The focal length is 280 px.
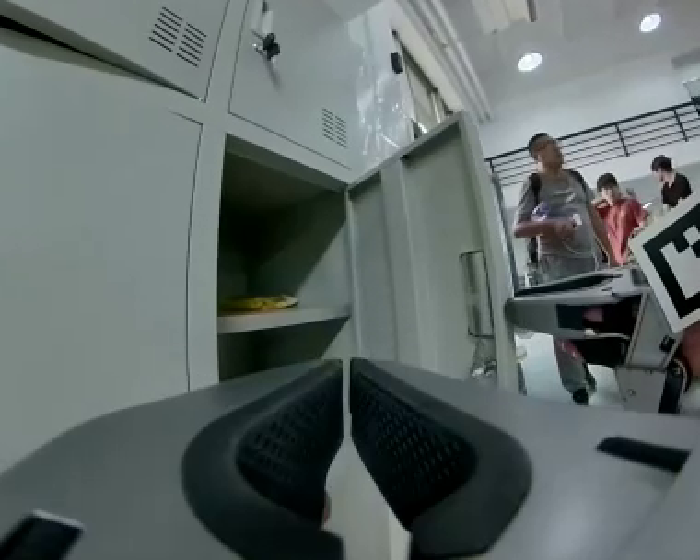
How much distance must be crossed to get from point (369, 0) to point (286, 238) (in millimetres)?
1480

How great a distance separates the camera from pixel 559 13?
2.750 metres

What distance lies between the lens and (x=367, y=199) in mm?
448

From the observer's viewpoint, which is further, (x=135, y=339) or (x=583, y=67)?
(x=583, y=67)

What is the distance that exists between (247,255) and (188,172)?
20.16 inches

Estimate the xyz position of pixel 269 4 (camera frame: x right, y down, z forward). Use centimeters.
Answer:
(-14.2, -46.9, 32.8)

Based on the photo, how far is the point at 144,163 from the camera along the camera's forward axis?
204 millimetres

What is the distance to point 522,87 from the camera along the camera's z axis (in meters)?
4.660

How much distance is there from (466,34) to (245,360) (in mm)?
5886

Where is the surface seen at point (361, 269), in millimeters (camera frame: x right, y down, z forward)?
(20, -16, 461)

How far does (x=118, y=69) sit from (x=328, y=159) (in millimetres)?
317

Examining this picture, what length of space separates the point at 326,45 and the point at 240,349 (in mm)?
746

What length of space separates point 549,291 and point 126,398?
1.233 feet

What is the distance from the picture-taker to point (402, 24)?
3032 mm

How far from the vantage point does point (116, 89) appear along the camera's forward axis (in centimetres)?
17.4

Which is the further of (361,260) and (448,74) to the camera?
(448,74)

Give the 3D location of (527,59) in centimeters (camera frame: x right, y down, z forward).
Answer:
(372.1, -430.5, 399.7)

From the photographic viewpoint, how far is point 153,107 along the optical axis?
8.09 inches

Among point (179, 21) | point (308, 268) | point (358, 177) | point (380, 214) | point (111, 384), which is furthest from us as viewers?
point (308, 268)

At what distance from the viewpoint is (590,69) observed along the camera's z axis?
3501 mm

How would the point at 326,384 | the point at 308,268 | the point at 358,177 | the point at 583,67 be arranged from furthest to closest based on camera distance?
1. the point at 583,67
2. the point at 308,268
3. the point at 358,177
4. the point at 326,384

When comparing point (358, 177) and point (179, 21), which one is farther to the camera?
point (358, 177)

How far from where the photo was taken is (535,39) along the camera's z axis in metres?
3.452
